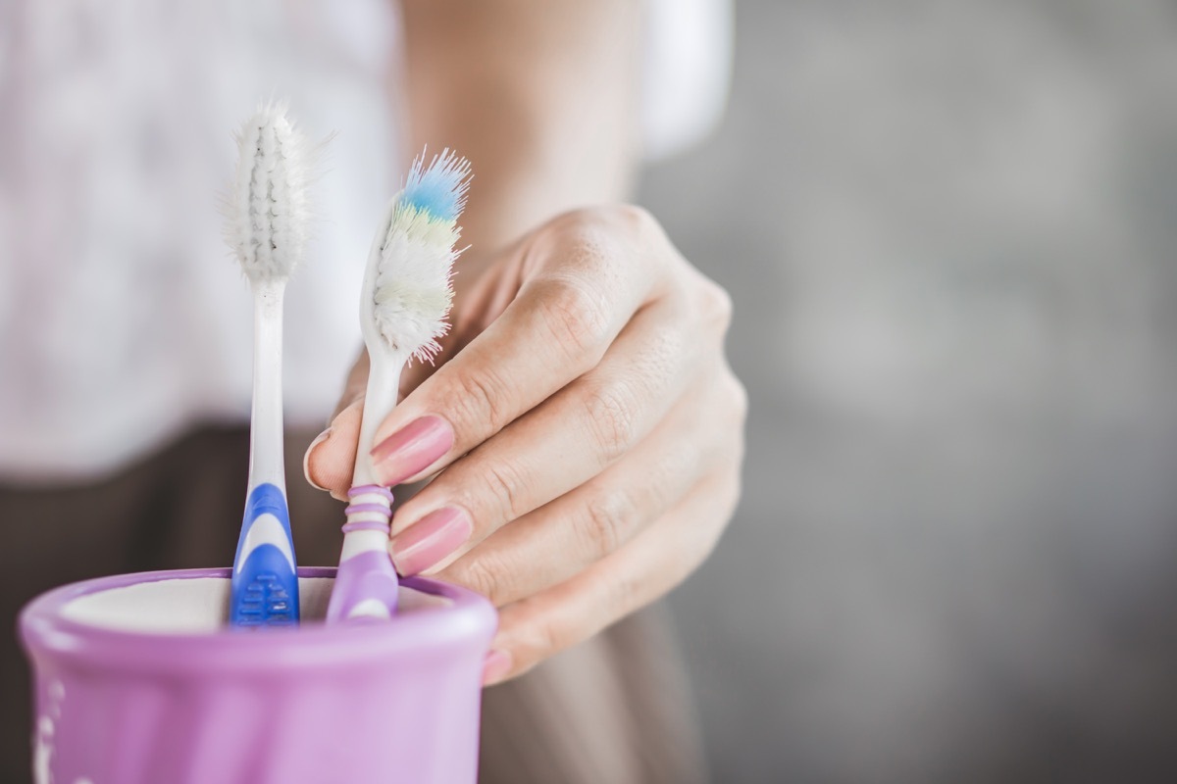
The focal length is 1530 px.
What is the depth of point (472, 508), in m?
0.324
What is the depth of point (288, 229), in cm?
30.6
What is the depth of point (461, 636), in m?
0.256
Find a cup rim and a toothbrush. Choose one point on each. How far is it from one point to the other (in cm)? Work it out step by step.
Cup rim: at (252, 644), depth ≈ 23.8 cm
Toothbrush: at (267, 276), depth ≈ 30.4 cm
Offset in the image plane ≈ 6.3 cm
Depth offset = 30.4 − 23.8 = 6.6 cm
Distance = √(offset in the image plane² + depth offset²) = √(6.3² + 6.6²) = 9.1 cm
